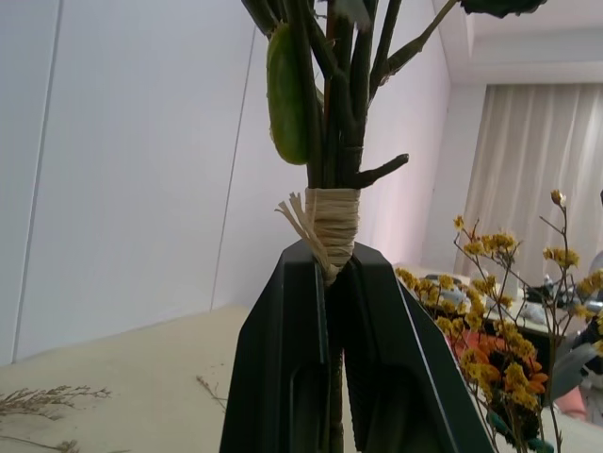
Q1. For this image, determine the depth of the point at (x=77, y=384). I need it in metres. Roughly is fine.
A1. Close to 0.41 m.

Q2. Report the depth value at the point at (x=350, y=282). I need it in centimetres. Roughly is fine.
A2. About 7 cm.

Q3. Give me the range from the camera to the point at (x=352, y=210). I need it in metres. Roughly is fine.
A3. It's roughly 0.08 m from the lens.

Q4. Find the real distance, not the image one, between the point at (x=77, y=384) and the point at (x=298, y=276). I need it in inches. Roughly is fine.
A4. Best guess: 18 in.

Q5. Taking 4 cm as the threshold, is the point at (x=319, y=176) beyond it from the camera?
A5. yes

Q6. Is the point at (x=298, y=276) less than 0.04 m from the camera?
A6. no

